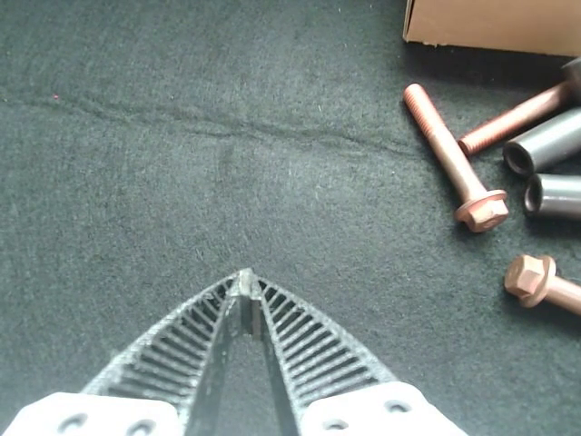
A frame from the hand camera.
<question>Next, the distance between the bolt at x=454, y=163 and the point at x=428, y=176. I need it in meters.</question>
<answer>~0.012 meters</answer>
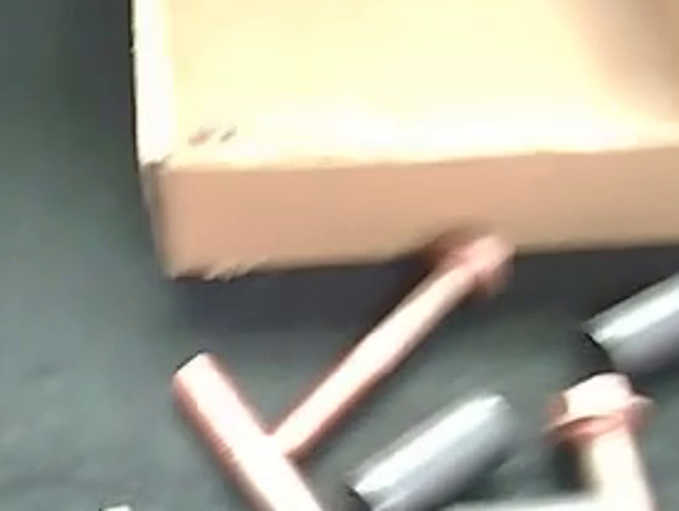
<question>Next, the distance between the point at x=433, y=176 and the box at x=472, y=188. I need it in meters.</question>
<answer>~0.011 meters</answer>
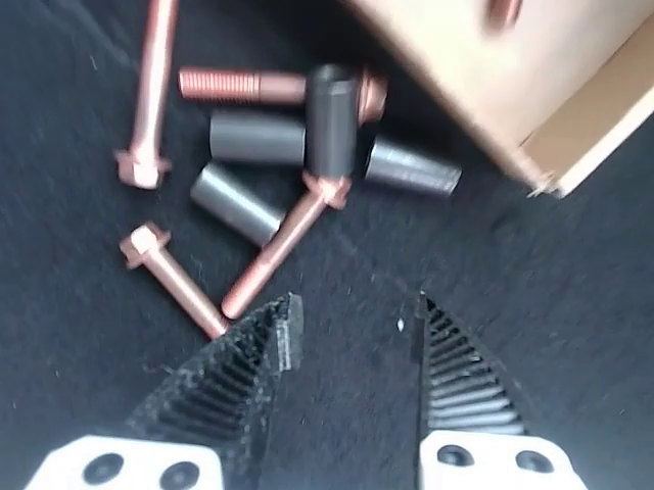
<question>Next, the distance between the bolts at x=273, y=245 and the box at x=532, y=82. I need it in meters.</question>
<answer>~0.116 meters</answer>
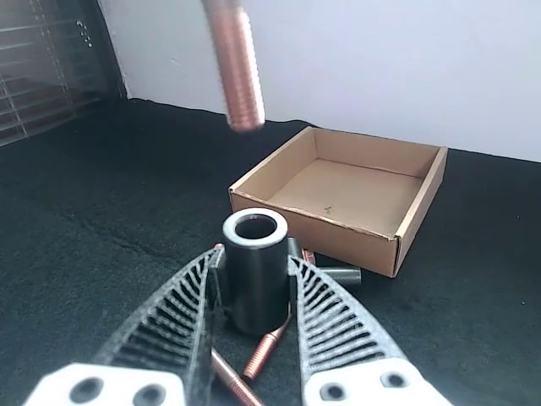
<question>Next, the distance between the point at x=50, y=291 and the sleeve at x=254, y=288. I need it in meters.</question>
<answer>~0.250 meters</answer>
